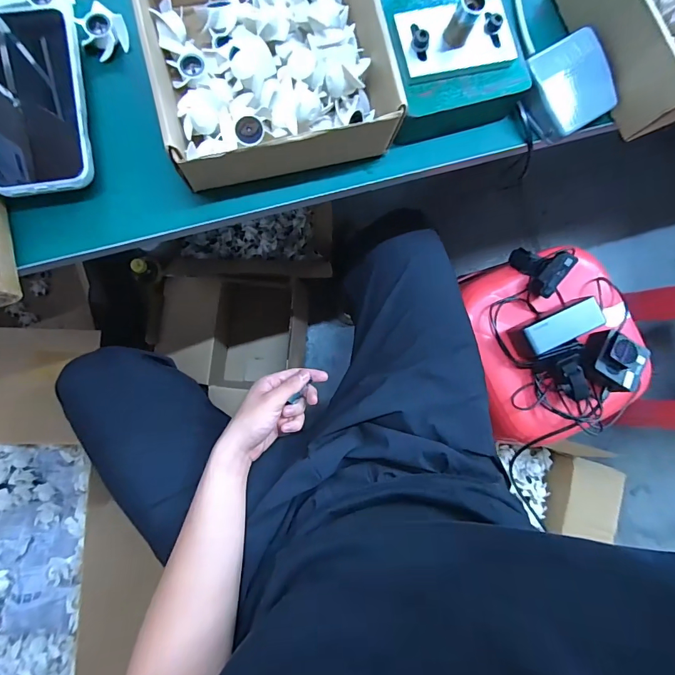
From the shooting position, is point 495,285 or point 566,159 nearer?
point 495,285

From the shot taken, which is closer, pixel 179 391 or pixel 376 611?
pixel 376 611

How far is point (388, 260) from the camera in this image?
545mm

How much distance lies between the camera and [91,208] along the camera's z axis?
34.6cm

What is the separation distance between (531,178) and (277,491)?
109.3 centimetres

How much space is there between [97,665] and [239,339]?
27.28 inches

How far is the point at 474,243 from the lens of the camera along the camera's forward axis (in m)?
1.142

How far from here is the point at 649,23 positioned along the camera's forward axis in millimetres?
342

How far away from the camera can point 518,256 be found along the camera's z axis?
66.7 cm

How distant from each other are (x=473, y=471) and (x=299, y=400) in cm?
22.9

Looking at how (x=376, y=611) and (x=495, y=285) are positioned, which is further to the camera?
(x=495, y=285)

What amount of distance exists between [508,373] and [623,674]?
486 millimetres

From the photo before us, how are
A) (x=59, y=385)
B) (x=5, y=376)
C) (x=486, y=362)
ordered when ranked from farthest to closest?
(x=5, y=376) > (x=486, y=362) > (x=59, y=385)

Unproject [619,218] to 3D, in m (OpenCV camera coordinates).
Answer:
(0.738, -0.316, 1.041)

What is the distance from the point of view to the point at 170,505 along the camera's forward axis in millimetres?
467

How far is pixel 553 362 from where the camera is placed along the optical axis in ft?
2.022

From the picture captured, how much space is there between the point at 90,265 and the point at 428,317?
0.716m

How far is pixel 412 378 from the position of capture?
1.624ft

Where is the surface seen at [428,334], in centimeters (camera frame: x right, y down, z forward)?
(11.8, -0.5, 51.2)

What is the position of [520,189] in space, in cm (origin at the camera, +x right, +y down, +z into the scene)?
(52.8, -43.1, 112.7)

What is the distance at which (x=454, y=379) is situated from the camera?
1.643 ft

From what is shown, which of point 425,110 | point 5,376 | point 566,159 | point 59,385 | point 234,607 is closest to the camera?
point 425,110

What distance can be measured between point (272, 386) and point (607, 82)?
0.485 meters
